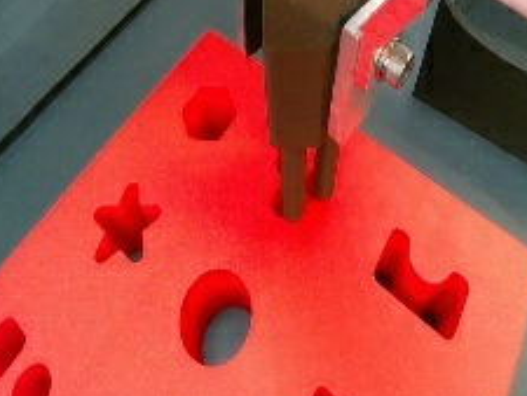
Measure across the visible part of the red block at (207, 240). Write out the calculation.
Actual size ≈ 26.0 cm
Edges: (24, 240), (514, 240)
Apparent size = 514 - 24 = 490 px
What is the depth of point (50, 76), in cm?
30.5
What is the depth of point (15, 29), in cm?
29.0
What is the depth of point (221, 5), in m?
0.350
